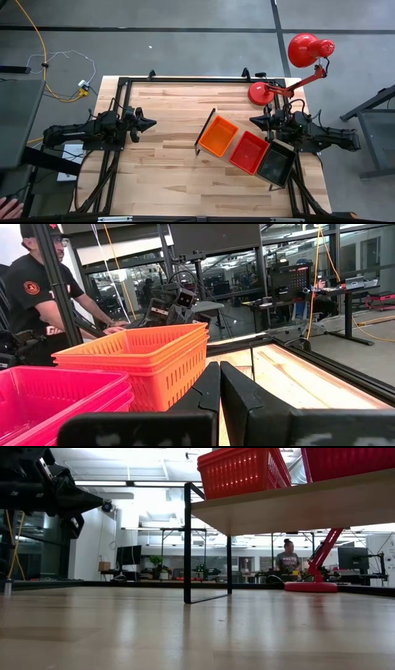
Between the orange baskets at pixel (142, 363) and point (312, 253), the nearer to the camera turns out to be the orange baskets at pixel (142, 363).
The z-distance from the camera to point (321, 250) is 412cm.
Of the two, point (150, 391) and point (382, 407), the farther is point (382, 407).
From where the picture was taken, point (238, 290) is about 439cm away.
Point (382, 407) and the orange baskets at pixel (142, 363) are 44cm apart.
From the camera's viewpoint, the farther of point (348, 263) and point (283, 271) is point (348, 263).
